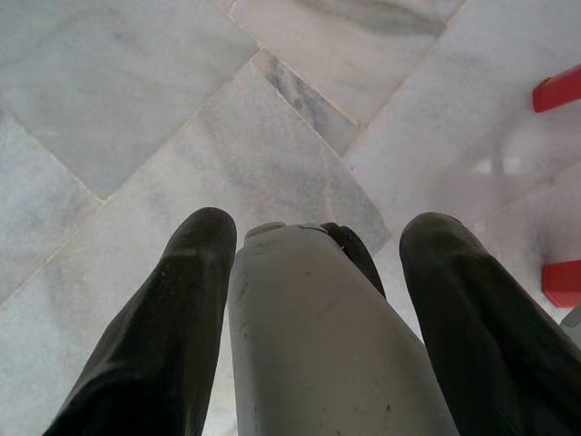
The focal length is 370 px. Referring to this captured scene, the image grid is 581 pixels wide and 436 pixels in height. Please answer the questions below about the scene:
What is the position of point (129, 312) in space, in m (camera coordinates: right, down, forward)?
(-0.027, 0.016, 0.061)

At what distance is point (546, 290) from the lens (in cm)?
51.7

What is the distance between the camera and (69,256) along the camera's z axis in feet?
1.614

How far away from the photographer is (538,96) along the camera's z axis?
54.6 cm

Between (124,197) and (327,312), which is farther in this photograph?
(124,197)

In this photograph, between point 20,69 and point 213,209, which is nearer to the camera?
point 213,209

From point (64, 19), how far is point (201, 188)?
315 millimetres

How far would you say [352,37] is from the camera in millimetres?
552

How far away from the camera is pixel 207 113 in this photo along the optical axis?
1.719 feet

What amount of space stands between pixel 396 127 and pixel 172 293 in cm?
52.4

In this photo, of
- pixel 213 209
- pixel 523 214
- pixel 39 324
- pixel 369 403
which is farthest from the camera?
pixel 523 214

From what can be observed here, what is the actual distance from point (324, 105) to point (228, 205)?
19.9 cm

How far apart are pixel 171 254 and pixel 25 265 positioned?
0.530m

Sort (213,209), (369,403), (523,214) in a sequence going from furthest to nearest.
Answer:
(523,214) > (213,209) > (369,403)

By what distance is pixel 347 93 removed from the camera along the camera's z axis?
1.772ft

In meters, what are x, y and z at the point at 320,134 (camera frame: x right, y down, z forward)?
(0.038, -0.117, 0.529)

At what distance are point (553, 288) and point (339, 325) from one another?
0.536 meters

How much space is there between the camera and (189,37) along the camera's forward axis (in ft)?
1.756

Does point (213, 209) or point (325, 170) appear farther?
point (325, 170)

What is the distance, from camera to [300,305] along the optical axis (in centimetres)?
11.6

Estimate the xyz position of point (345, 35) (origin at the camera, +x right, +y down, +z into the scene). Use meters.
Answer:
(0.077, -0.269, 0.551)

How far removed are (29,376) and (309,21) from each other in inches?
24.22

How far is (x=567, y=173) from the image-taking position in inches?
21.49
